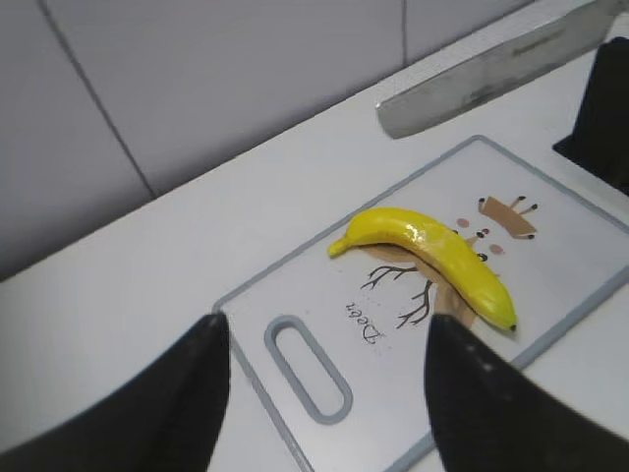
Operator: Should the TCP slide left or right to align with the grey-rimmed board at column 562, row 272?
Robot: Right.
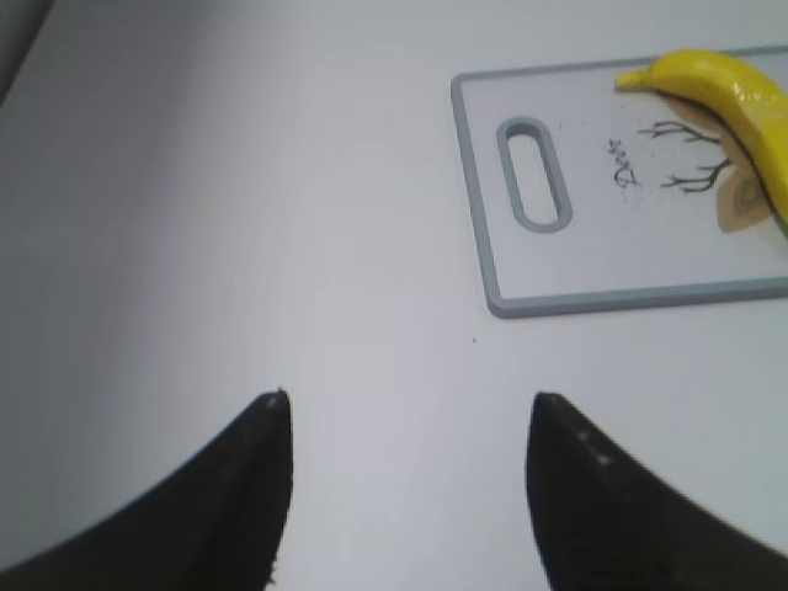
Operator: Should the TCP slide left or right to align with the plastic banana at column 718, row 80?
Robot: Right.
